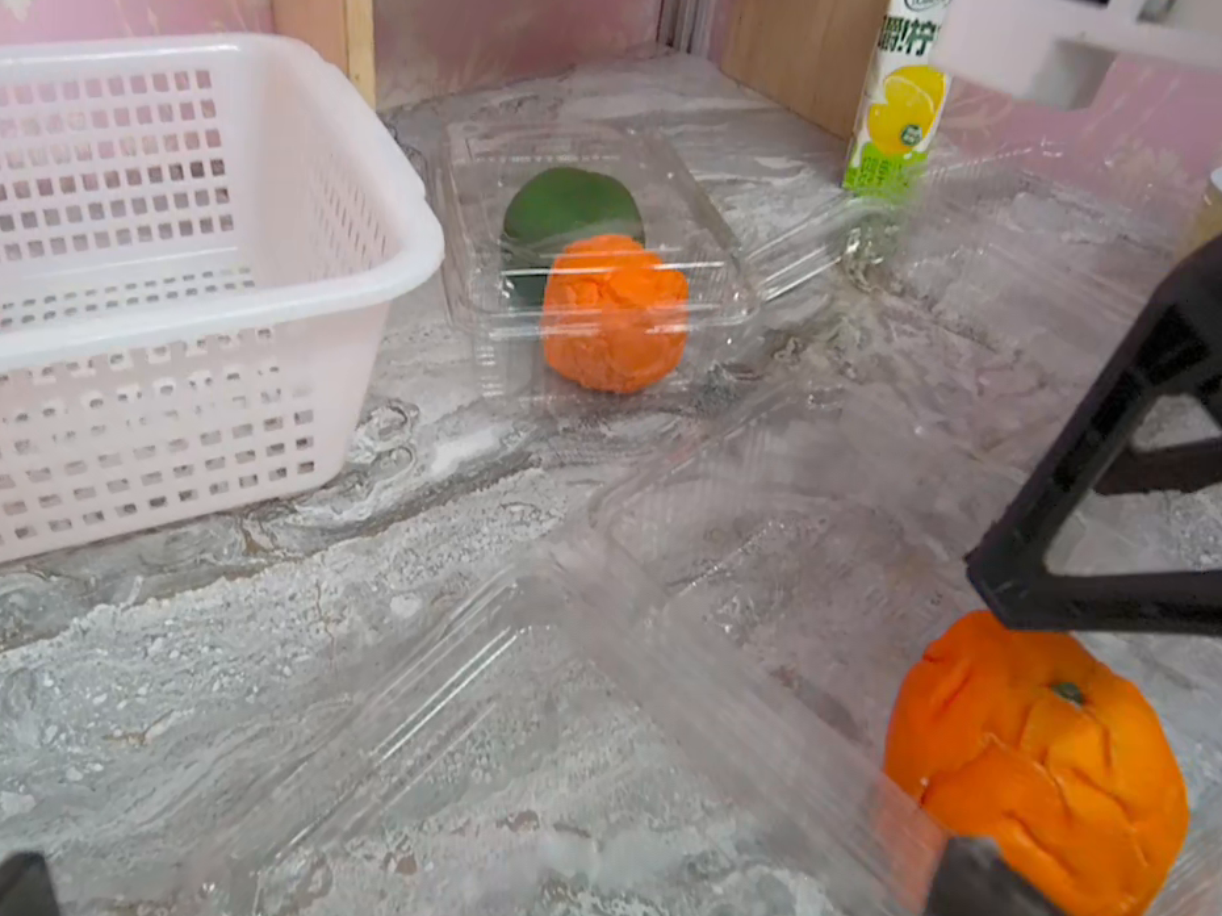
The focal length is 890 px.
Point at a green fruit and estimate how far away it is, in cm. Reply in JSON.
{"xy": [572, 204], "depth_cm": 43.5}
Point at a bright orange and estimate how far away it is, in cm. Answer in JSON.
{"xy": [1028, 751], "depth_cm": 20.3}
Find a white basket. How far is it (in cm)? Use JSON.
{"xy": [179, 204], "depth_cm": 47.1}
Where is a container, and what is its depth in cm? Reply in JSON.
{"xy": [485, 164], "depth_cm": 61.0}
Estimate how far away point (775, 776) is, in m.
0.263
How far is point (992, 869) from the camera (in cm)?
8.6
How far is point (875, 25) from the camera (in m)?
0.617
